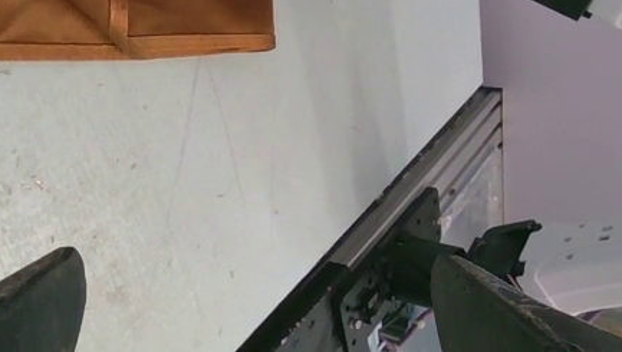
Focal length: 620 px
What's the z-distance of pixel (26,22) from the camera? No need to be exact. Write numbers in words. Two hundred sixty-nine millimetres
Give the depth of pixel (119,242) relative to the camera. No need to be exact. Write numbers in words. Three hundred thirty-four millimetres
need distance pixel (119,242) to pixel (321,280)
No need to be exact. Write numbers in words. Two hundred twenty-five millimetres
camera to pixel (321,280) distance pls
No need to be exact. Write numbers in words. Five hundred twenty-one millimetres
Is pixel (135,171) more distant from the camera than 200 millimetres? Yes
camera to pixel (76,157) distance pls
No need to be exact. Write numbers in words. Three hundred three millimetres
